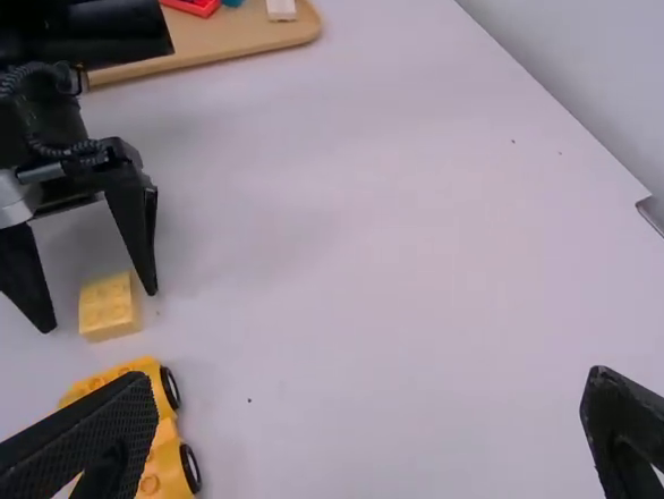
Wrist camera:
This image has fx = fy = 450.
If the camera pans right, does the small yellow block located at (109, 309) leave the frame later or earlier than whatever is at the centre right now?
earlier

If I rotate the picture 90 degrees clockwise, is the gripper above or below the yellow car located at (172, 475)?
below

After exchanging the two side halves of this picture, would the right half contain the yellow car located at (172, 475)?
yes

